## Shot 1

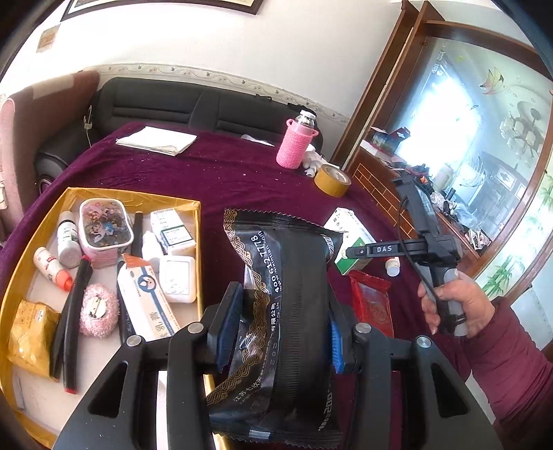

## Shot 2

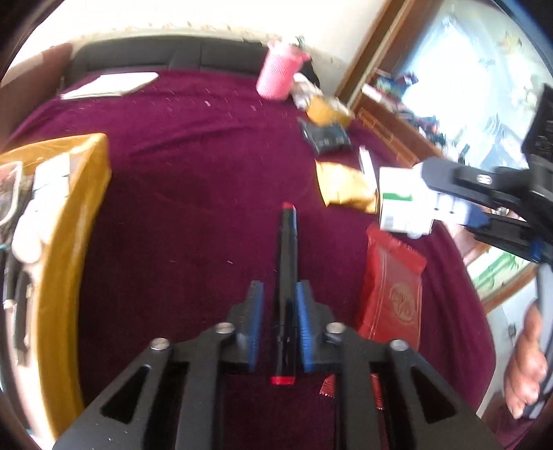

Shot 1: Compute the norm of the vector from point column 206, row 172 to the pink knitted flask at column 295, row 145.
11.0 in
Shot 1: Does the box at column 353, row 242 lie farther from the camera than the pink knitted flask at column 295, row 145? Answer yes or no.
no
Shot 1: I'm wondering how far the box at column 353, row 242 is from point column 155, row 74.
69.3 in
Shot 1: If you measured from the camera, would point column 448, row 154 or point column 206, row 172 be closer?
point column 206, row 172
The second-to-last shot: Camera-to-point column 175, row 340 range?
2.6 in
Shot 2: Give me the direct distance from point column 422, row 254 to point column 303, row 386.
9.6 in
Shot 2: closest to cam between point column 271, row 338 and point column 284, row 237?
point column 271, row 338
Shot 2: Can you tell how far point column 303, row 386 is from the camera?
4.3 in
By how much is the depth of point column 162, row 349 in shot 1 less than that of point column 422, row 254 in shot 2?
7.2 in
